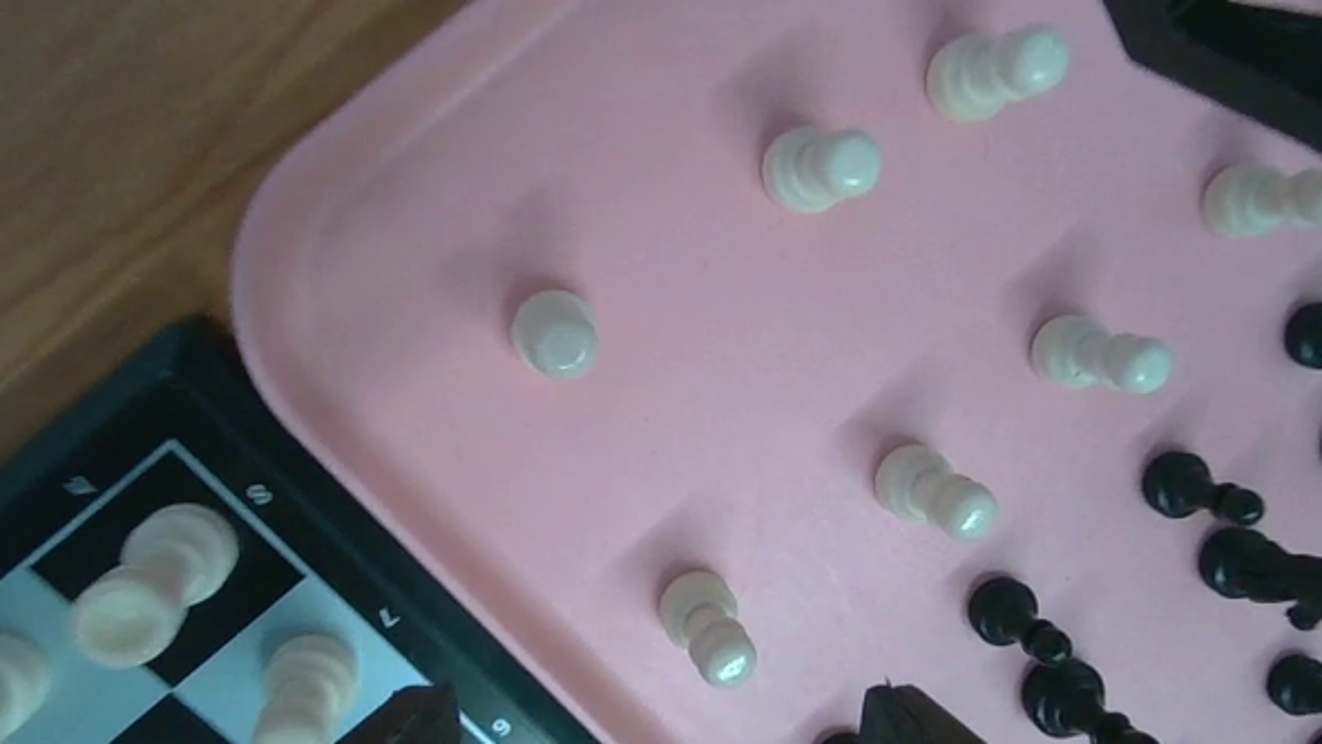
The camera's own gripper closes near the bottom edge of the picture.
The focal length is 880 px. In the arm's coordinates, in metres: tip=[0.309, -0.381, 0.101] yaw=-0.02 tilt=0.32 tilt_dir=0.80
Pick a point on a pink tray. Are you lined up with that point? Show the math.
Pink tray: at (568, 139)
Going straight down, the gripper lands at: (570, 515)
Offset right in the picture ~ 0.001 m
Offset up in the picture ~ 0.072 m
Picture right, in the arm's axes = (cos(yaw), sin(yaw)) = (cos(-0.02), sin(-0.02)) = (1.000, -0.020)
Picture up, in the arm's axes = (-sin(yaw), cos(yaw)) = (0.020, 1.000)
Move = offset right * picture right + offset up * picture up = 0.001 * (1.000, -0.020) + 0.072 * (0.020, 1.000) = (0.002, 0.072) m
Goal = tip + move = (0.309, -0.381) + (0.002, 0.072) = (0.311, -0.309) m
Distance to move = sqrt(0.002**2 + 0.072**2) = 0.072 m
Lined up (within 0.02 m)? 0.072 >= 0.02, so no
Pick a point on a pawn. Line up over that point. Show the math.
Pawn: at (981, 74)
Going straight down, the gripper lands at: (570, 515)
Offset right in the picture ~ 0.075 m
Offset up in the picture ~ 0.084 m
Picture right, in the arm's axes = (cos(yaw), sin(yaw)) = (cos(-0.02), sin(-0.02)) = (1.000, -0.020)
Picture up, in the arm's axes = (-sin(yaw), cos(yaw)) = (0.020, 1.000)
Move = offset right * picture right + offset up * picture up = 0.075 * (1.000, -0.020) + 0.084 * (0.020, 1.000) = (0.077, 0.083) m
Goal = tip + move = (0.309, -0.381) + (0.077, 0.083) = (0.386, -0.298) m
Distance to move = sqrt(0.077**2 + 0.083**2) = 0.113 m
Lined up before the move (within 0.02 m)? 0.113 >= 0.02, so no
